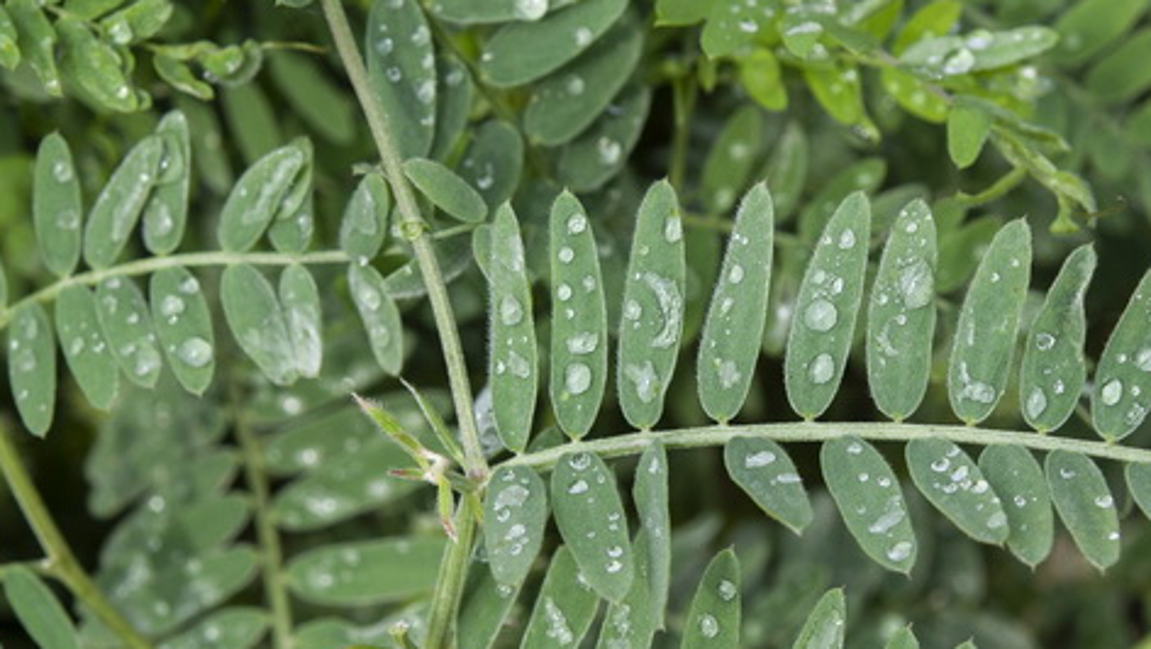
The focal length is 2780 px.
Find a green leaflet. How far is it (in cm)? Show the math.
Position in the image: (574, 320)
Opposite edges: (569, 193), (579, 433)
Apparent size = √((579 - 569)² + (433 - 193)²) = 240 px
Real size ≈ 2.0 cm
Depth = focal length · real size / apparent size = 2780 · 2.0 / 240 = 23.2 cm
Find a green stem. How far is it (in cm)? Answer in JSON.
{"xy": [991, 440], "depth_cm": 23.4}
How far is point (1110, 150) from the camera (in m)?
0.286
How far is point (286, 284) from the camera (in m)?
0.247
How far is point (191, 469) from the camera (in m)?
0.283
